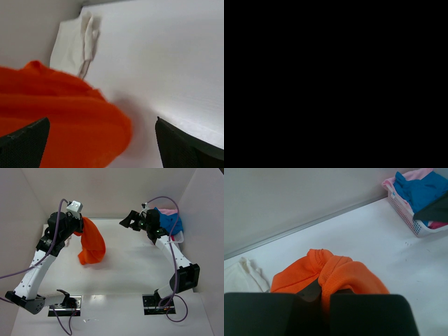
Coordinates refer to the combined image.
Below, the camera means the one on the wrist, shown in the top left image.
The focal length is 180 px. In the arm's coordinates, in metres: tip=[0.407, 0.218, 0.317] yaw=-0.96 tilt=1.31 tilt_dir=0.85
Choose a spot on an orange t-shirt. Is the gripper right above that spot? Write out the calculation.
Orange t-shirt: pixel (39, 113)
Where the gripper would land: (205, 147)
Offset right in the image ~ -0.171 m
Offset up in the image ~ 0.043 m
Image right, in the arm's axes = (cos(yaw), sin(yaw)) = (cos(-0.96), sin(-0.96)) = (0.574, -0.819)
Image up, in the arm's axes = (-sin(yaw), cos(yaw)) = (0.819, 0.574)
Move = offset right * image right + offset up * image up = -0.171 * (0.574, -0.819) + 0.043 * (0.819, 0.574) = (-0.063, 0.165) m
New position = tip + move = (0.407, 0.218) + (-0.063, 0.165) = (0.344, 0.383) m
Distance to move = sqrt((-0.063)**2 + 0.165**2) = 0.177 m
Lined up (within 0.02 m)? 0.177 >= 0.02, so no
